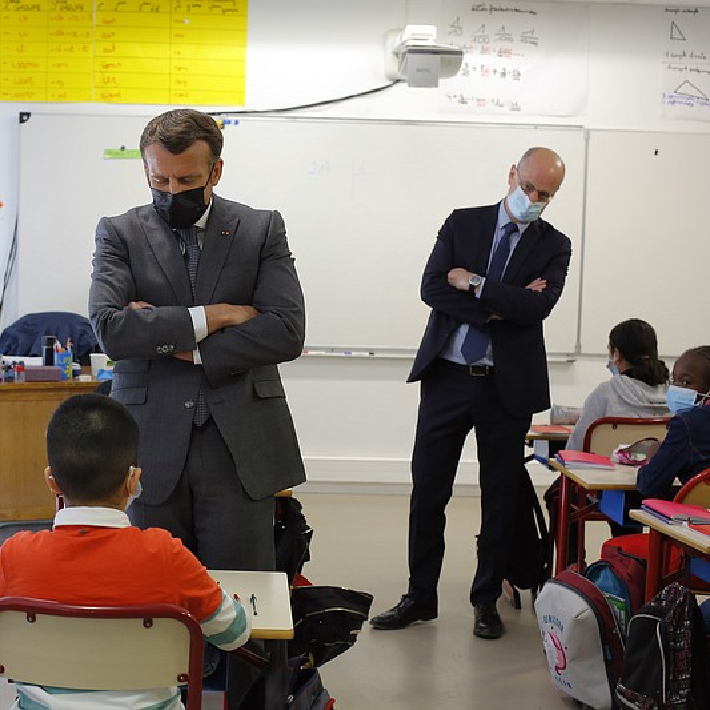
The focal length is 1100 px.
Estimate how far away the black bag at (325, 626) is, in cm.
265.4
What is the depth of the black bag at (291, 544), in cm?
324.8
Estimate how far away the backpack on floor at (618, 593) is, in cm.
331.8
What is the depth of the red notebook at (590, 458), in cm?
383.4
